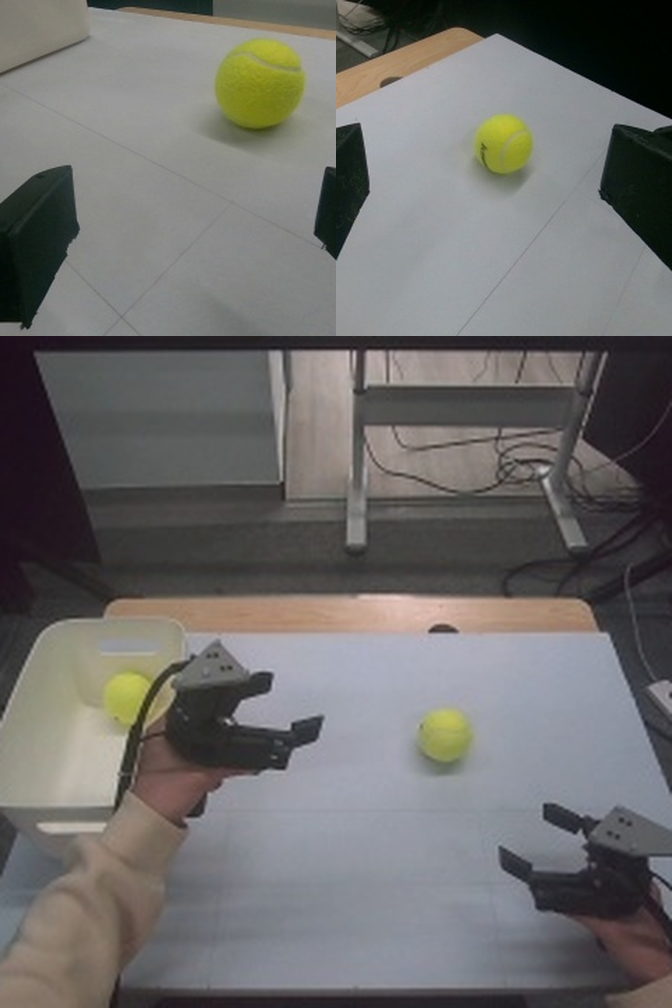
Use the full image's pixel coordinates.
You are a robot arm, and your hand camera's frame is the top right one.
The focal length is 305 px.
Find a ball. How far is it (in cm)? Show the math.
Location: (503, 145)
Opposite edges: (483, 165), (524, 123)
Apparent span = √((524 - 483)² + (165 - 123)²) = 59 px
Actual span ≈ 6.4 cm
Distance = focal length · actual span / apparent span = 305 · 6.4 / 59 = 33.1 cm
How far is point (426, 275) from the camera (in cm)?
27.2
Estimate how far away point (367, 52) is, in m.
1.745
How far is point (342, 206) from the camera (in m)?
0.086
